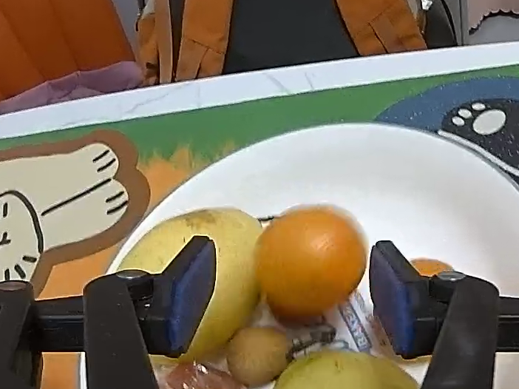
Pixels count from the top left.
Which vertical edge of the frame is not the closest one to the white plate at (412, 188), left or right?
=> Left
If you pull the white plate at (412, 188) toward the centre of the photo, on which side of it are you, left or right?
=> Left
